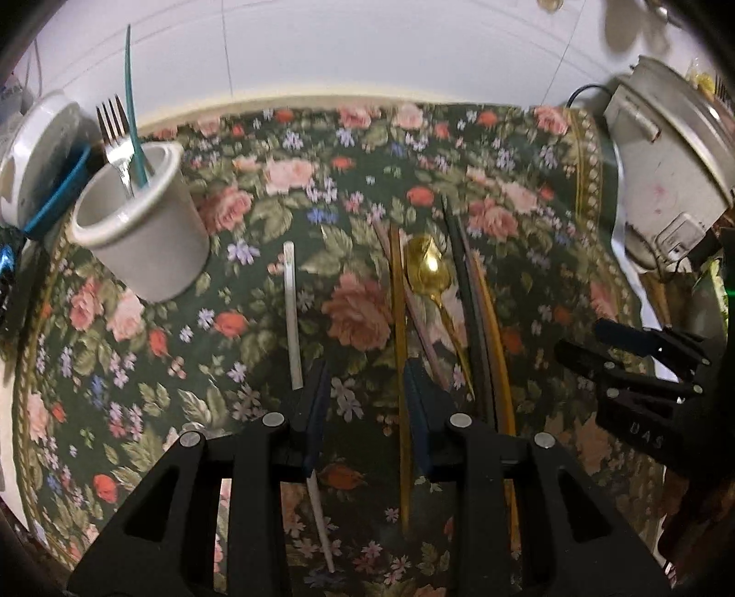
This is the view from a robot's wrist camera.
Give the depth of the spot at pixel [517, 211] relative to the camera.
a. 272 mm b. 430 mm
a

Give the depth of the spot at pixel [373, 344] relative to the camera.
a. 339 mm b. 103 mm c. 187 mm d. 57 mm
c

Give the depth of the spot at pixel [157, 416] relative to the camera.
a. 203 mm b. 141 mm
b

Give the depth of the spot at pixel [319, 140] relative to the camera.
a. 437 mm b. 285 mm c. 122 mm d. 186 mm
b

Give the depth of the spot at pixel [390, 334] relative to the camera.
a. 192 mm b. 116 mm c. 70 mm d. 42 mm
a

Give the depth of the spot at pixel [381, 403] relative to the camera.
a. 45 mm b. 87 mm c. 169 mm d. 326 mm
c

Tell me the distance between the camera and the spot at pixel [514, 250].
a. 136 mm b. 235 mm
b

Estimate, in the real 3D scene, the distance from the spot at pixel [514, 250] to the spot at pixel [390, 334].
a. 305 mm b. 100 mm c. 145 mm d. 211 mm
c

